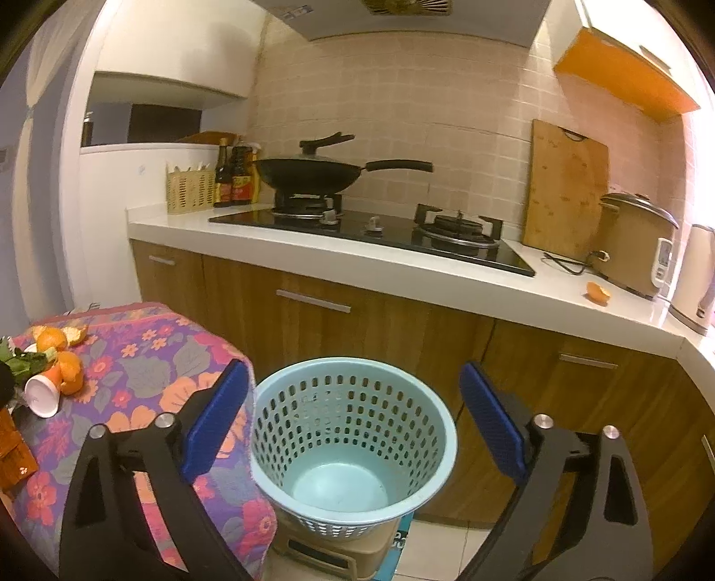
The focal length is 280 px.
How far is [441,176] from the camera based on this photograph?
844 millimetres

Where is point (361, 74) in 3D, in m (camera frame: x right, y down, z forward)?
(0.021, -0.802, 0.796)

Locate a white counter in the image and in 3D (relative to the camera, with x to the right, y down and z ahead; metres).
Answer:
[402, 273], at (0.066, -0.024, 0.388)

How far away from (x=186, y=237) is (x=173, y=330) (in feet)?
0.934

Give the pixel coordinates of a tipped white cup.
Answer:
[43,396]

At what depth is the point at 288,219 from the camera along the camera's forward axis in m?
0.644

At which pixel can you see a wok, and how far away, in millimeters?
(313, 172), 625 millimeters

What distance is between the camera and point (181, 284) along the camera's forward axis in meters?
0.608

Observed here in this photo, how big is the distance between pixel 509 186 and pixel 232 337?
0.940 meters

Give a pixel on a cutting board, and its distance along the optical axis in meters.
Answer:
(565, 192), 0.658 meters

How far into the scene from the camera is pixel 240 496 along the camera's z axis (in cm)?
16.7

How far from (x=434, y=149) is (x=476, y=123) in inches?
7.19

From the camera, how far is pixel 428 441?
339 mm

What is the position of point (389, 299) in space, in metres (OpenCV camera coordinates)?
(0.052, 0.014, 0.425)

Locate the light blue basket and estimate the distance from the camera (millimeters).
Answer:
[353,438], 468 millimeters

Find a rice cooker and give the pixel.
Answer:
(635,244)

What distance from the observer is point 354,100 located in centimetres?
84.2

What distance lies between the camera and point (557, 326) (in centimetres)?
32.5

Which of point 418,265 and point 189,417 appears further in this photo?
point 418,265

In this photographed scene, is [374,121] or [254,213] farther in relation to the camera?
[374,121]

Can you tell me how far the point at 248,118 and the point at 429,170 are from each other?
2.946ft

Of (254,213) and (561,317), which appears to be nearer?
(561,317)

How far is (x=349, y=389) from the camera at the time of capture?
1.430 ft
